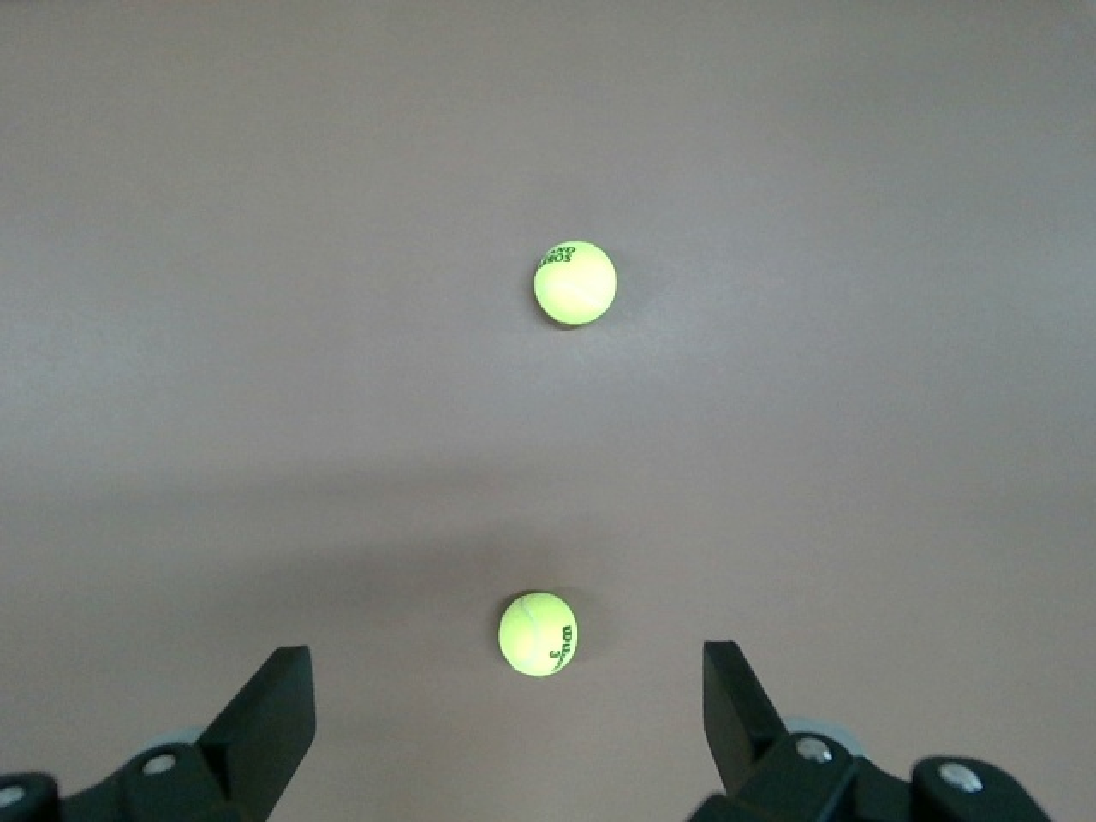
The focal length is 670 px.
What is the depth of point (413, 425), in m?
0.58
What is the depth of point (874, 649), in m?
0.60
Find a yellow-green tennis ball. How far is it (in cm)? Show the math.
Position in the image: (538, 629)
Edge pixels: (537, 593), (537, 675)
Size in pixels = 675 − 593 = 82 px
Real size ≈ 6.4 cm
Distance from the camera = focal length × real size ÷ size in pixels = 670 × 6.4 ÷ 82 = 52.3 cm
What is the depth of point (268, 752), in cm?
12.5
